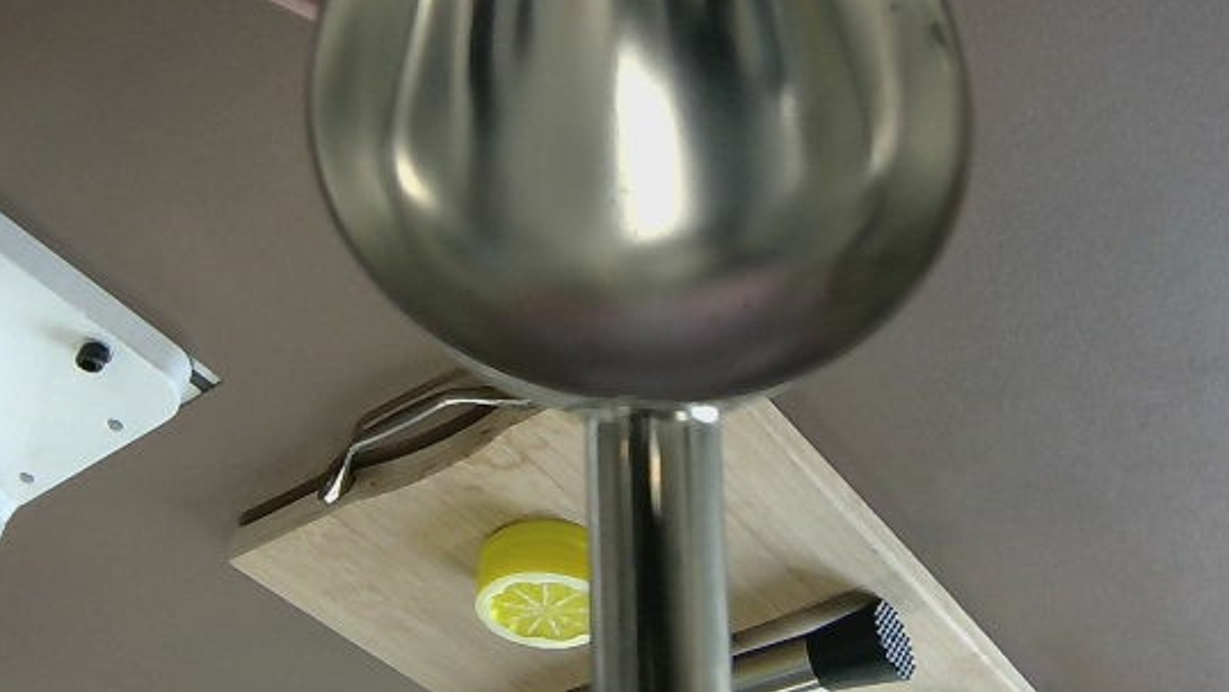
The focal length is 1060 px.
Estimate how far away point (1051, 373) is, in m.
0.379
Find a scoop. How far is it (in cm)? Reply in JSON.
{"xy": [638, 85], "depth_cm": 13.2}
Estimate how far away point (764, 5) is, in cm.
13.5
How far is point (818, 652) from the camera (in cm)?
44.6
